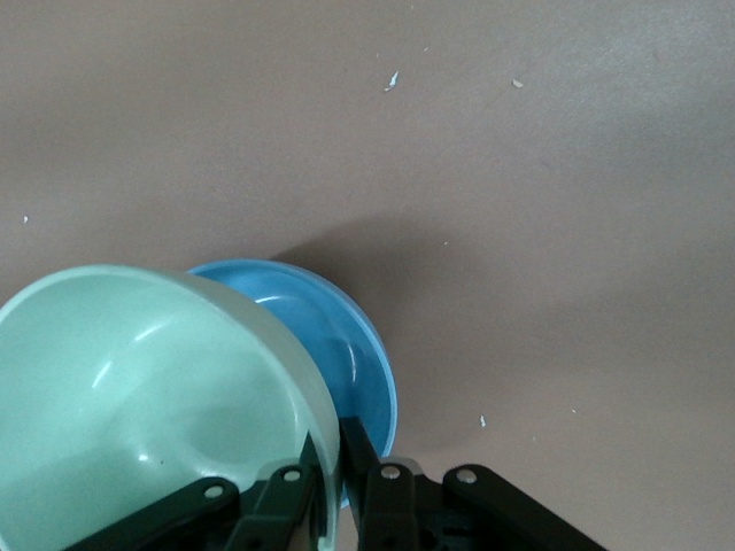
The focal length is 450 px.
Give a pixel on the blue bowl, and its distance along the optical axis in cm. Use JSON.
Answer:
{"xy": [343, 344], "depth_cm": 22.4}

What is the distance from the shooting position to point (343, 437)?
0.14 m

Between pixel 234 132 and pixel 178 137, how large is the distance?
0.03 m

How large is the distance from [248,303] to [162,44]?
17.3 centimetres

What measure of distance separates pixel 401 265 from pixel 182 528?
16.5cm

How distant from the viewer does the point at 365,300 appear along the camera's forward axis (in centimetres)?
24.6

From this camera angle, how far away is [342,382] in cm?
22.7

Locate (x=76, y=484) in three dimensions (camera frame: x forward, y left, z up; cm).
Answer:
(16.3, 10.9, -7.7)

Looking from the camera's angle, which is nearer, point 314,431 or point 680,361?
point 314,431

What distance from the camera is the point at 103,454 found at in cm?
17.1

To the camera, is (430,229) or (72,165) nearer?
(430,229)

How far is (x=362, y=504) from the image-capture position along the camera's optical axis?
10.3 centimetres

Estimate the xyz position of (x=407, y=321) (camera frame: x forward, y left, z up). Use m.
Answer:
(0.244, -0.020, -0.025)

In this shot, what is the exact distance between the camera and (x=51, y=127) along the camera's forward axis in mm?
254

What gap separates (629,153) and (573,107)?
3.4 centimetres

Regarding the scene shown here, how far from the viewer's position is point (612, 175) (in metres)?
0.21

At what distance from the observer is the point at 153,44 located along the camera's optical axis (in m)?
0.23
